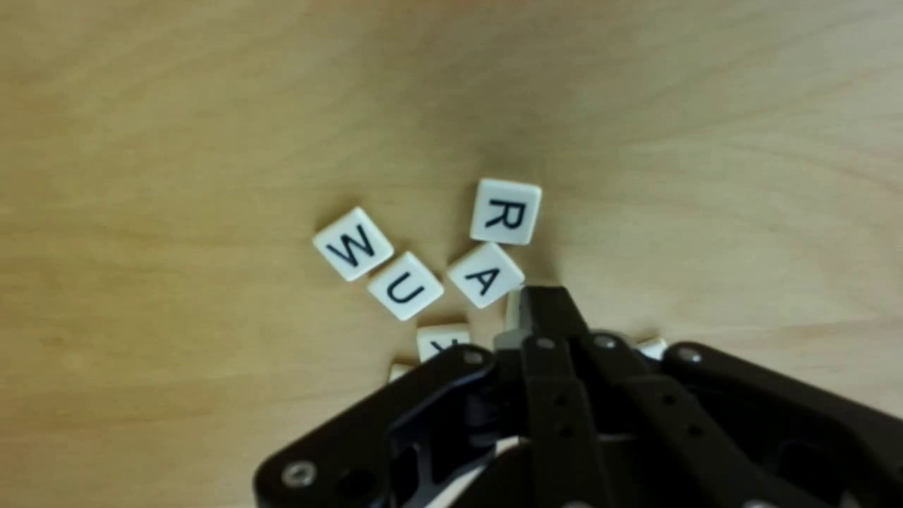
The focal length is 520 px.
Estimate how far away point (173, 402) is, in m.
0.195
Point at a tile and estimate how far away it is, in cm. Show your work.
Position in the image: (353, 244)
Endpoints: (336, 221), (369, 270)
Size in pixels = sqrt((369 - 336)^2 + (270 - 221)^2) = 59 px
True size ≈ 1.9 cm
Depth = focal length * true size / size in pixels = 520 * 1.9 / 59 = 16.7 cm
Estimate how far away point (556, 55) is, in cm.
13.6
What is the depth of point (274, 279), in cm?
16.9
